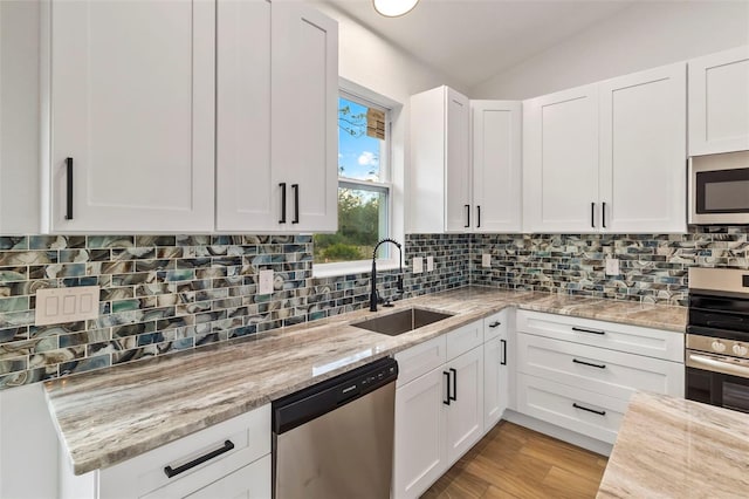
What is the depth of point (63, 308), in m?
1.196
